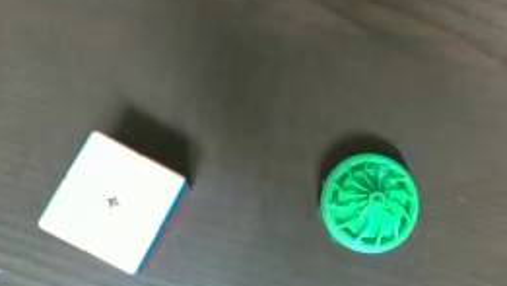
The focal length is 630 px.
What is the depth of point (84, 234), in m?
0.29
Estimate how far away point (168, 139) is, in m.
0.35
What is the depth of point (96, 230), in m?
0.29
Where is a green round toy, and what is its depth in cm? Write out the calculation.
Location: (370, 197)
Edges: (321, 203), (418, 203)
Apparent size = 418 - 321 = 97 px
Physical size ~ 5.1 cm
Distance = focal length * physical size / apparent size = 630 * 5.1 / 97 = 33.1 cm
